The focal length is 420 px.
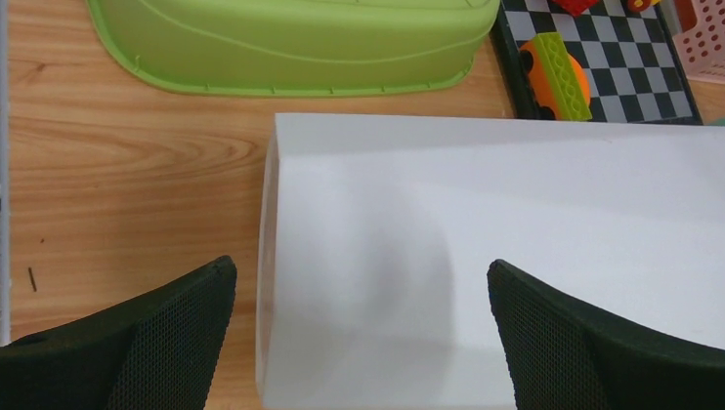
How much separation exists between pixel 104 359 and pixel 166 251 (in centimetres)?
23.3

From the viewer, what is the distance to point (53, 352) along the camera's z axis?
0.064 meters

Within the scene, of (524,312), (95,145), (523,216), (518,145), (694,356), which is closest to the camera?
(694,356)

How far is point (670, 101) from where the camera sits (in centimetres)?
55.0

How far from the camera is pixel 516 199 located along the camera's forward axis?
0.199 m

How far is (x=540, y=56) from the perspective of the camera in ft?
1.398

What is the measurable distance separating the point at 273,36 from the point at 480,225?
0.651 feet

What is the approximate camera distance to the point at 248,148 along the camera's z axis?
331 millimetres

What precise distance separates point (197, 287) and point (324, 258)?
6.3cm

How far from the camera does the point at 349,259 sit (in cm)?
17.4

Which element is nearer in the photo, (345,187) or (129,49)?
(345,187)

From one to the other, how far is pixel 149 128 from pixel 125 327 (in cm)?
25.9

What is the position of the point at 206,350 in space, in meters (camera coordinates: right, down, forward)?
(-0.046, 0.043, 0.123)

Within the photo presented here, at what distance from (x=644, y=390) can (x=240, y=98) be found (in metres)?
0.328

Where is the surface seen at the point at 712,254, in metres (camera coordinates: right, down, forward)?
(0.177, 0.025, 0.211)

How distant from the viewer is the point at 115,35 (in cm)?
29.5

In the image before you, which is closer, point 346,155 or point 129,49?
point 346,155

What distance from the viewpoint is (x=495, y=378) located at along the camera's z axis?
0.189 metres

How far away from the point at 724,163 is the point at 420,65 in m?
0.230

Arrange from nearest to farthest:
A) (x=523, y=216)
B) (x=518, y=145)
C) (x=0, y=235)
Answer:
(x=523, y=216) < (x=518, y=145) < (x=0, y=235)

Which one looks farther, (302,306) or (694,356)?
(302,306)

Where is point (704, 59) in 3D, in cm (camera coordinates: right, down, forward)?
(48.2, -20.6, 59.2)

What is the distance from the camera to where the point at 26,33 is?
0.288m
